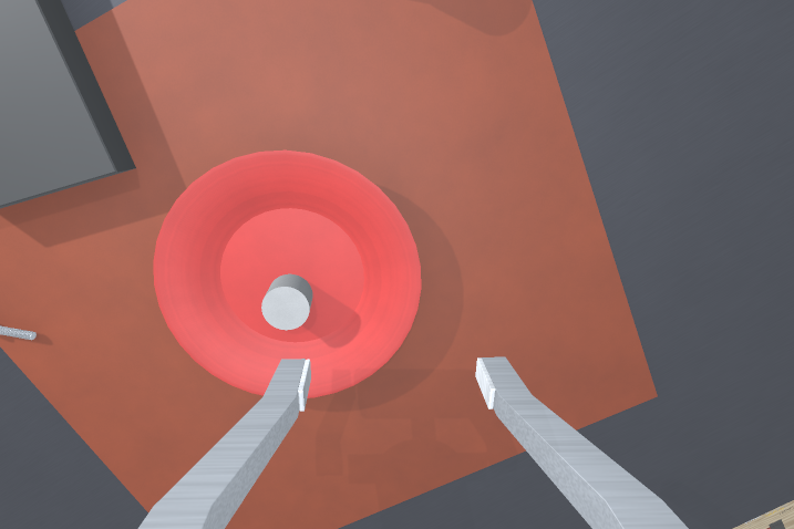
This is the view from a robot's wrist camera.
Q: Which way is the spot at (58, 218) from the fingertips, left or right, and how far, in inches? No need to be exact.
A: left: 9 inches
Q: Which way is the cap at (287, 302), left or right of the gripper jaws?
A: left
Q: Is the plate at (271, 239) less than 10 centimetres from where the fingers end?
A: nope
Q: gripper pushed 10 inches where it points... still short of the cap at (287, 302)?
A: nope
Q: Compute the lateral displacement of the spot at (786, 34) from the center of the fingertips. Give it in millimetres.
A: right: 256 millimetres
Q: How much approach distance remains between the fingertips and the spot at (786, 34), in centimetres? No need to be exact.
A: 15 centimetres
